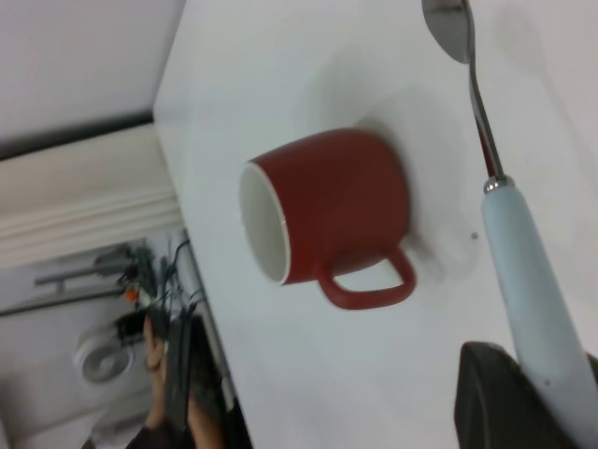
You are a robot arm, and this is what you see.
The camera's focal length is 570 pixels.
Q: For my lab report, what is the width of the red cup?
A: about 10.8 cm
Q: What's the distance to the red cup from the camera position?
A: about 32.4 cm
